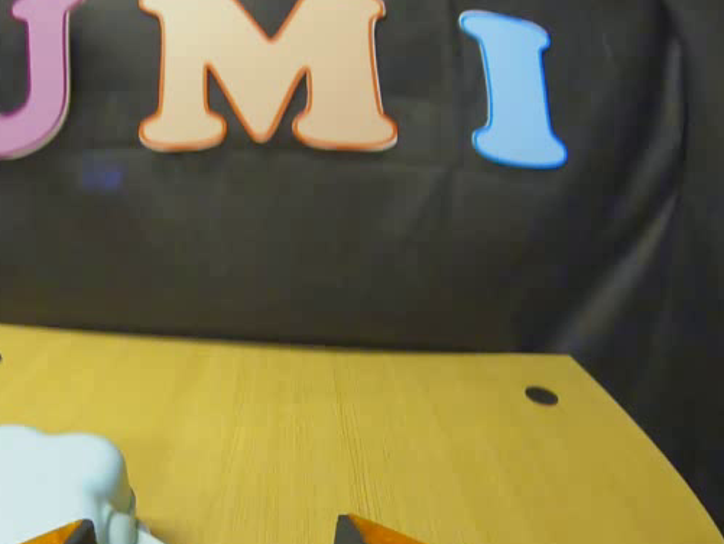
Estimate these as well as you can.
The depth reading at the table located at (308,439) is 0.455 m.
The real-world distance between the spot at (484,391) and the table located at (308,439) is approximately 0.269 m.
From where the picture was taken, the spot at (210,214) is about 0.587 m away.
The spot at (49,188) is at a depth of 0.517 m.
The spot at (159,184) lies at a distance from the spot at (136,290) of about 0.179 m.
